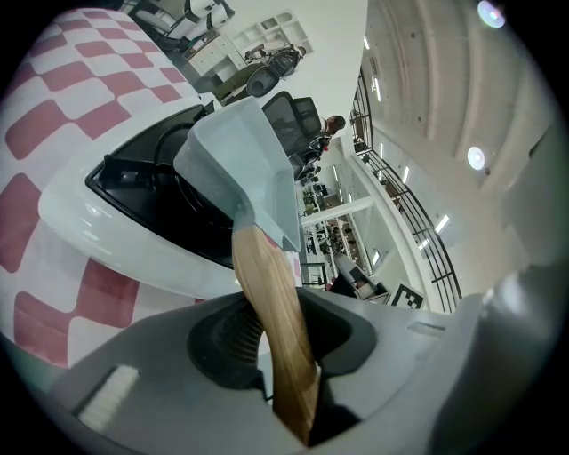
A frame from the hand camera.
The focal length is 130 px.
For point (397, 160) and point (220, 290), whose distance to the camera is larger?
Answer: point (397, 160)
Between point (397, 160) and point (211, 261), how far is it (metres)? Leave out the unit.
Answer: 8.51
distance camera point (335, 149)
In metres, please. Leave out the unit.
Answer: 5.69
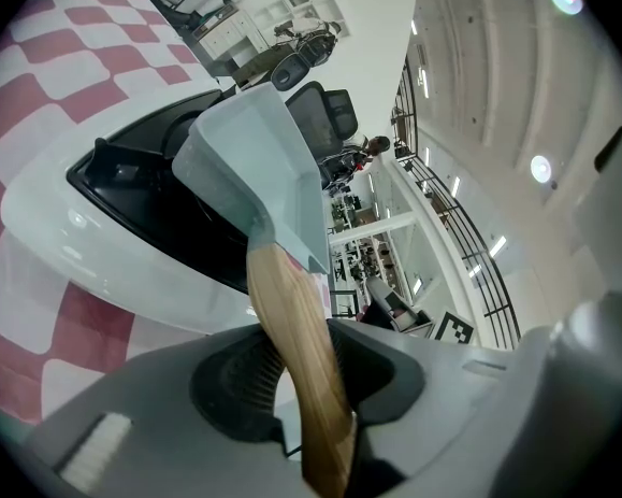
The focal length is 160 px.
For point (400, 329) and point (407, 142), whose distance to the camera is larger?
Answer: point (407, 142)
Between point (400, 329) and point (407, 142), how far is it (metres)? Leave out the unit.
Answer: 6.66
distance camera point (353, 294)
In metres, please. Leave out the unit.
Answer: 1.73
